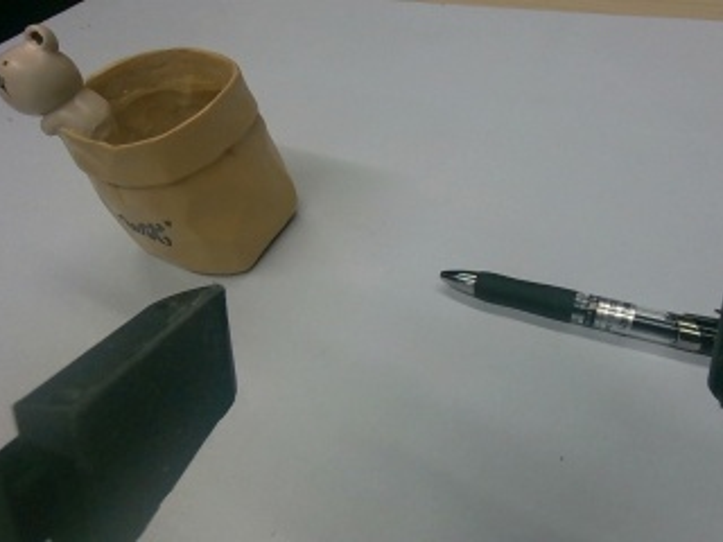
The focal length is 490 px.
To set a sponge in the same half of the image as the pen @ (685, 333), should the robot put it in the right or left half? right
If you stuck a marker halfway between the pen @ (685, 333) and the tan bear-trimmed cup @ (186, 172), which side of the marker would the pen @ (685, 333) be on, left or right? right
